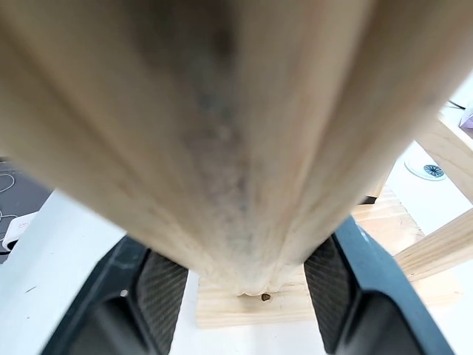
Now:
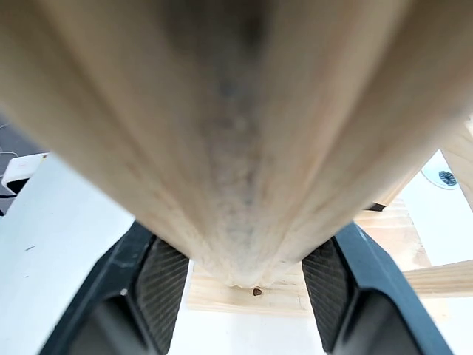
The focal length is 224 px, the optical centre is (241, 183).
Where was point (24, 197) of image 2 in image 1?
[24, 242]
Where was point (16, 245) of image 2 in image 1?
[17, 288]
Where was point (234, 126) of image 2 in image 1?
moved
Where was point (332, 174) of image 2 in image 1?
moved
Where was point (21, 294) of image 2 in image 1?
[22, 335]
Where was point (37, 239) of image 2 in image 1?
[37, 279]
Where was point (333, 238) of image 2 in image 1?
on the gripper
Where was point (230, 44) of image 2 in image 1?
moved
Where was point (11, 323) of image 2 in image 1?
out of view
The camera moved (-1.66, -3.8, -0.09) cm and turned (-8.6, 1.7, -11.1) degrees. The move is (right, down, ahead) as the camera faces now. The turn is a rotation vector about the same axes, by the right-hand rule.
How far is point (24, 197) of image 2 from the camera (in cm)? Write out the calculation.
Match in image 1: (24, 242)
Lens distortion: small
Corrected for the turn = (24, 242) rotated by (8.6, -1.7, 11.1) degrees = (10, 165)
Shift in y = 165 - 197 = -32 px
Pixels from centre = 165 - 183 = -18 px
Depth = (focal length * move down - pixels from centre * move ahead) / shift = (224 * (-3.8) - (-18) * (-0.09)) / (-32) = (-851.2 - 1.62) / (-32) = -852.82 / (-32) = 26.7 cm
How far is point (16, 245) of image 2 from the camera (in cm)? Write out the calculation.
Match in image 1: (17, 288)
Lens distortion: small
Corrected for the turn = (17, 288) rotated by (8.6, -1.7, 11.1) degrees = (1, 208)
Shift in y = 208 - 245 = -37 px
Pixels from centre = 208 - 183 = 25 px
Depth = (focal length * move down - pixels from centre * move ahead) / shift = (224 * (-3.8) - 25 * (-0.09)) / (-37) = (-851.2 - (-2.25)) / (-37) = -848.95 / (-37) = 22.9 cm
